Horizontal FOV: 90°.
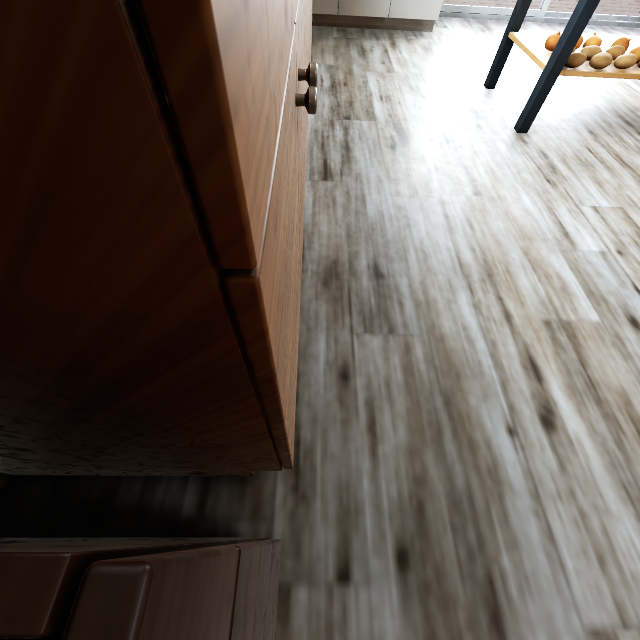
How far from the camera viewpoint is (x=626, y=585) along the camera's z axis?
22.63 inches

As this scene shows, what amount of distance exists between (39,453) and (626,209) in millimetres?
1866

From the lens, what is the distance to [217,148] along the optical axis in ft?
0.330

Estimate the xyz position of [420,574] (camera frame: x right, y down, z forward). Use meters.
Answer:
(0.181, 0.459, 0.572)

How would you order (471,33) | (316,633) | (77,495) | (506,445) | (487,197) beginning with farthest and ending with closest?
(471,33)
(487,197)
(506,445)
(77,495)
(316,633)

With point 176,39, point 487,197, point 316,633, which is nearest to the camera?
point 176,39

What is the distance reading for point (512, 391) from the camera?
0.778 meters

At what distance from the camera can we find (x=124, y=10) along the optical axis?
7.4cm

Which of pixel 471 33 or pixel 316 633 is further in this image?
pixel 471 33

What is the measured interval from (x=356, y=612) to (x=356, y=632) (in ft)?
0.081

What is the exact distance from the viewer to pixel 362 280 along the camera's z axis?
0.962 m

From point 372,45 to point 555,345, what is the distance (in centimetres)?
234.7

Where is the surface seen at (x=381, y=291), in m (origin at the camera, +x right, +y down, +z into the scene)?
(0.182, -0.084, 0.940)

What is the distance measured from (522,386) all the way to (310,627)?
26.57 inches

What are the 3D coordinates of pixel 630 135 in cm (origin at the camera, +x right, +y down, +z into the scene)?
(153.2, -91.0, 156.6)

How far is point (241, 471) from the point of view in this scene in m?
0.599

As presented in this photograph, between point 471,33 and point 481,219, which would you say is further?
point 471,33

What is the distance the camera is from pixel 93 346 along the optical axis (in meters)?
0.202

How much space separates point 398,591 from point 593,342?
802 mm

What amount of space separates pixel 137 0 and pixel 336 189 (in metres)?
1.225

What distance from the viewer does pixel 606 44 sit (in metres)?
1.556

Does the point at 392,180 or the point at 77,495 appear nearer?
the point at 77,495

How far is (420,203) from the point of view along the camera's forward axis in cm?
118.8
